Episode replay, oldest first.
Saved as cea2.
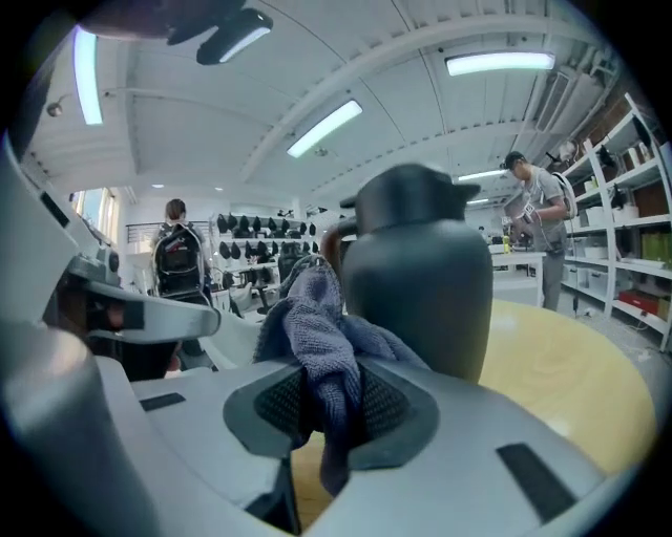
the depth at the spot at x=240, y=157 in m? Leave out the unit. 2.11
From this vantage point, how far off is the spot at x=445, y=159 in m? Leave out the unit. 2.68
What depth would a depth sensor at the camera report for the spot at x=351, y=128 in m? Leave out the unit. 1.91
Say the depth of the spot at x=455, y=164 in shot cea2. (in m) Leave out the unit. 2.79
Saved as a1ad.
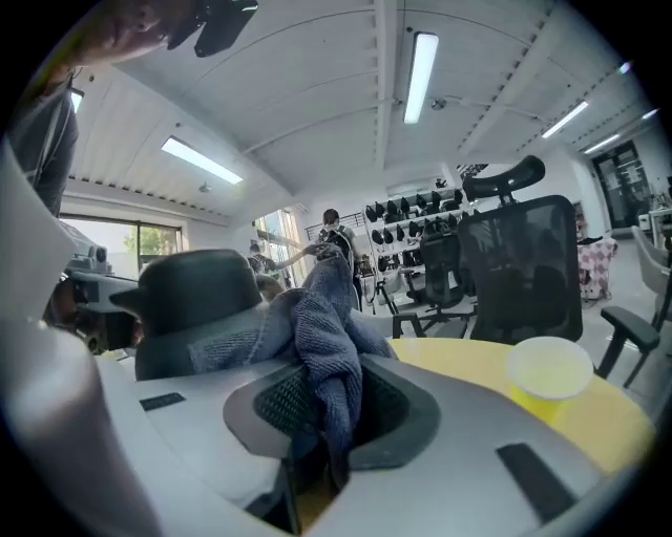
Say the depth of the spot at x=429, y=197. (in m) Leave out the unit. 2.26
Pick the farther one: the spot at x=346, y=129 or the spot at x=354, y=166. spot at x=354, y=166
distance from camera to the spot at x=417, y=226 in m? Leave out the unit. 2.32
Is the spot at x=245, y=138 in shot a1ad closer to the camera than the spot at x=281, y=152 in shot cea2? yes
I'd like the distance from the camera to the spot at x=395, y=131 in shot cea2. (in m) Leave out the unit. 2.00
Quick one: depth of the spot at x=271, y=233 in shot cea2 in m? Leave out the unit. 2.76
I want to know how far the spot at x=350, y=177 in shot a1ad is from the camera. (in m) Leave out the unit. 3.04
